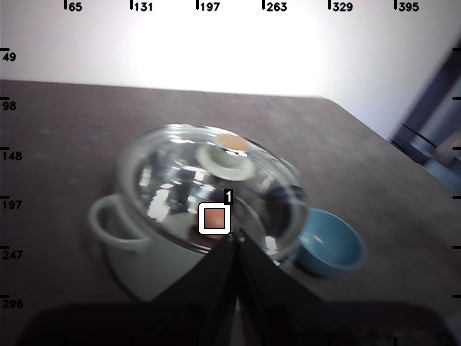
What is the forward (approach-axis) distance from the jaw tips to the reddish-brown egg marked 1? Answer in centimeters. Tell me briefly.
Approximately 28 centimetres.
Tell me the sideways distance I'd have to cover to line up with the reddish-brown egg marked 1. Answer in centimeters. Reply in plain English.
3 centimetres left to line up with the reddish-brown egg marked 1.
